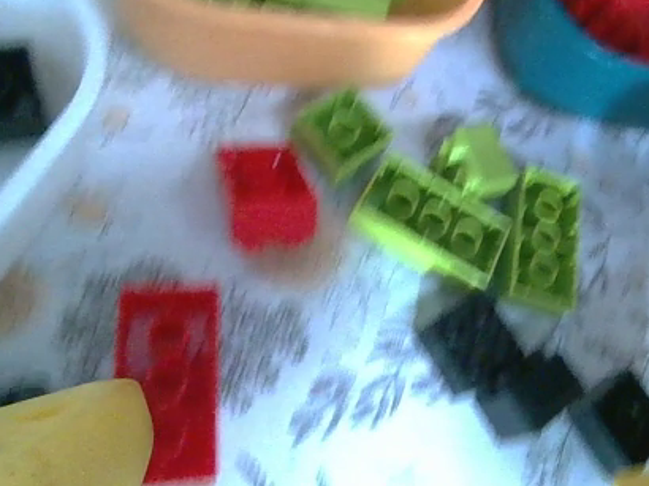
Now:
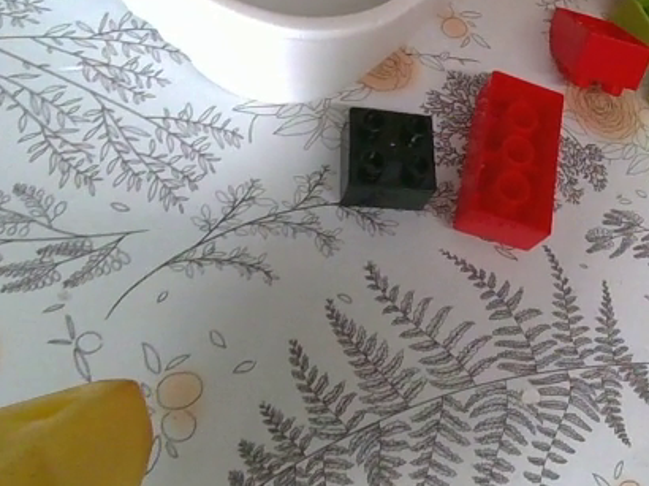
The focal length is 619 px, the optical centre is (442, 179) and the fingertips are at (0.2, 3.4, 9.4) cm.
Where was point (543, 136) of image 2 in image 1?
[197, 348]
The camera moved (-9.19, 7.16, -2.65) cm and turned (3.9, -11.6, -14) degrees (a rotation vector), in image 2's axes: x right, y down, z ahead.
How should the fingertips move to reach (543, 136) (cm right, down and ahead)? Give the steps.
Same point in image 1: (197, 348)
Lens distortion: small
With the camera's turn undone = (197, 348) rotated by (-3.9, 11.6, 14) degrees = (293, 335)
Shift in x = 293 - 543 = -250 px
Pixels from centre = 293 - 442 = -149 px
Depth = (focal length * move right - pixels from centre * move ahead) / shift = (619 * (-9.19) - (-149) * (-2.65)) / (-250) = (-5688.61 - 394.85) / (-250) = -6083.46 / (-250) = 24.3 cm
Right of the camera = (x - centre x) * depth / focal length = (543 - 442) * 24.3 / 619 = 4.0 cm
Down from the camera = (y - centre y) * depth / focal length = (136 - 179) * 24.3 / 619 = -1.7 cm
From the fingertips = (right, down, depth) - fingertips = (4.0, -1.7, 24.3) - (0.2, 3.4, 9.4) = (3.8, -5.1, 14.9) cm
Would closing now pinch that exact spot? no
